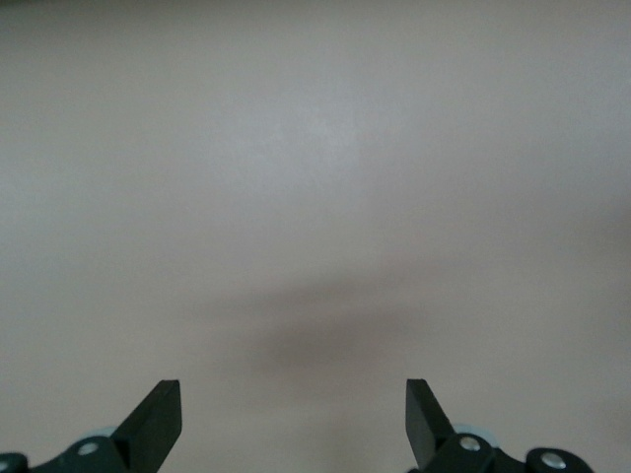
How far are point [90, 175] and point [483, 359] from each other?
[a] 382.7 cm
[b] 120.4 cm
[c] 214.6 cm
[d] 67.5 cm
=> d
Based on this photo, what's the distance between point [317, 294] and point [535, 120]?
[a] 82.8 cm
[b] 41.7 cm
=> b
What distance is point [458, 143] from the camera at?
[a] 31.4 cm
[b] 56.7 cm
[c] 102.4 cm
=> b
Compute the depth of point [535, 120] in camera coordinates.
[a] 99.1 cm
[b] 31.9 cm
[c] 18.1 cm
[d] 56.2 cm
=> d
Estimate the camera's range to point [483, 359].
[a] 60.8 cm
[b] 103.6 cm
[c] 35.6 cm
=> a
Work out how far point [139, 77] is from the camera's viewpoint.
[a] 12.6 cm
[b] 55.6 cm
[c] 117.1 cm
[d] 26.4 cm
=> b
